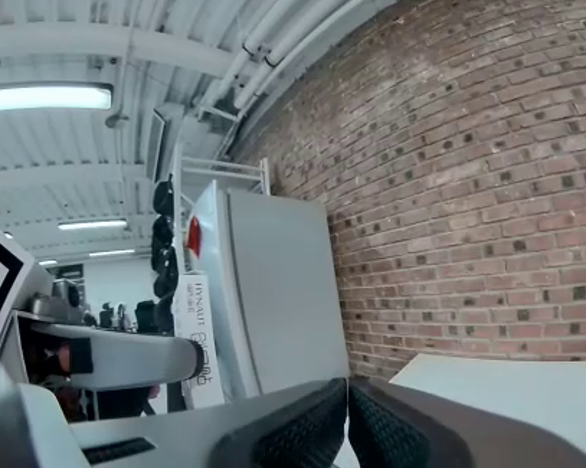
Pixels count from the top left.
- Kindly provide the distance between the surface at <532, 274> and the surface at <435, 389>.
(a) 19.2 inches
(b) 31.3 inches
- a
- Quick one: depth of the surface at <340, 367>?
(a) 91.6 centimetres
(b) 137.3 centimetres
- a
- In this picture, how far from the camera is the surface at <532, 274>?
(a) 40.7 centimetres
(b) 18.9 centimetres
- a
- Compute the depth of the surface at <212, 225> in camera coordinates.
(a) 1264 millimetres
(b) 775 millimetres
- b
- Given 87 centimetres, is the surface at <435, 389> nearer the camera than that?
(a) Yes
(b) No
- a
